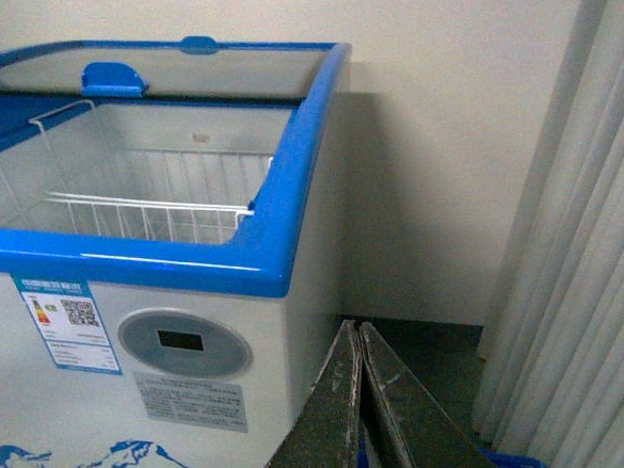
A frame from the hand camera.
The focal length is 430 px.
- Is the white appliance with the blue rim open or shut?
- It is open, and you can see down inside it.
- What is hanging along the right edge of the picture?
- A pale curtain.
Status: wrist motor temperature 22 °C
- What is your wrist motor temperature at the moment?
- My wrist motor temperature is 22 °C.
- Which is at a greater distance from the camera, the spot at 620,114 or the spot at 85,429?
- the spot at 620,114
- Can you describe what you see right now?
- I see an open white chest-style appliance with a blue rim and a wire rack inside, next to a plain pale wall and a curtain, with my dark gripper pointing in from the bottom.
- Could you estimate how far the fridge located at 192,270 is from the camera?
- approx. 0.306m
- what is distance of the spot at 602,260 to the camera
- approx. 0.566m
